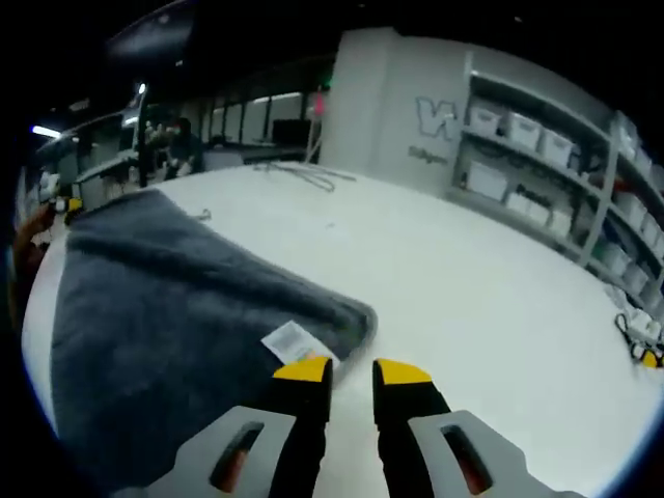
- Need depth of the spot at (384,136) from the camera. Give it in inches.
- 93.3 inches
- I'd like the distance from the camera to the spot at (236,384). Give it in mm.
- 115 millimeters
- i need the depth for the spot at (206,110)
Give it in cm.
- 439.4 centimeters
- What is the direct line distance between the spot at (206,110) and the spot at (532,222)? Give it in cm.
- 765.0 centimeters
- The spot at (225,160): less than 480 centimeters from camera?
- yep
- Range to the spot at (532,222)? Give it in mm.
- 1424 millimeters
